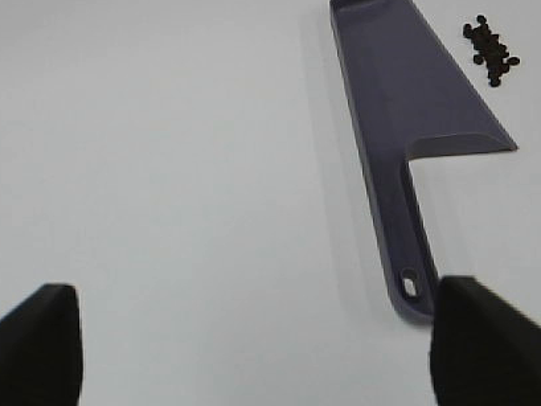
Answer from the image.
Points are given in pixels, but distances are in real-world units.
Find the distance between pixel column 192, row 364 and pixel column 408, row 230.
161 millimetres.

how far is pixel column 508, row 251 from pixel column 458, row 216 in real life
38 millimetres.

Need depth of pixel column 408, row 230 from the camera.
431 millimetres.

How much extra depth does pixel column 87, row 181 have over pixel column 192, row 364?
81 millimetres.

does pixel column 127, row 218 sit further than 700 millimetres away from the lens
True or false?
False.

